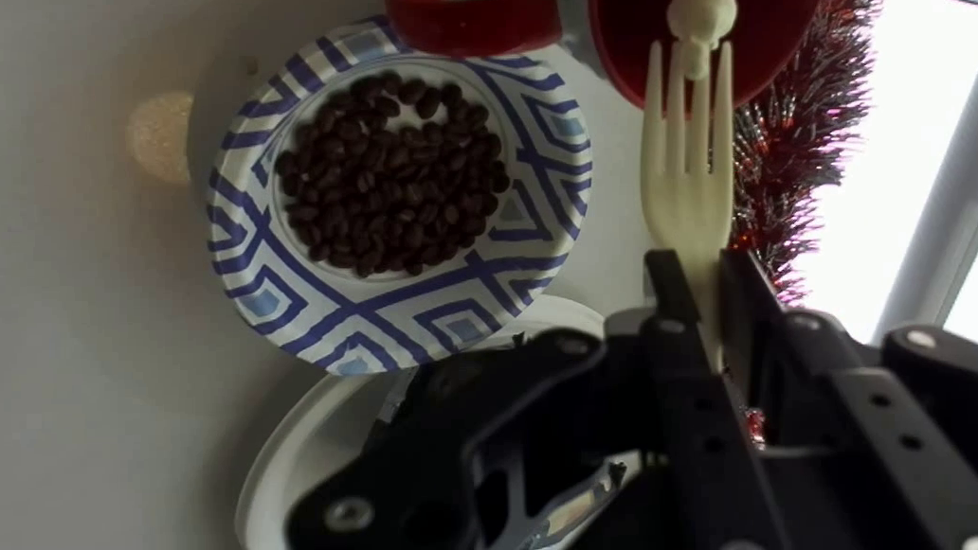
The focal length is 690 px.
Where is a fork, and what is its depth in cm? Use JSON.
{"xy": [683, 169], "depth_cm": 17.2}
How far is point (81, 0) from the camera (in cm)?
21.2
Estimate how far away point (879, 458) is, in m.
0.086
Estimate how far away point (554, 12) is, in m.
0.187
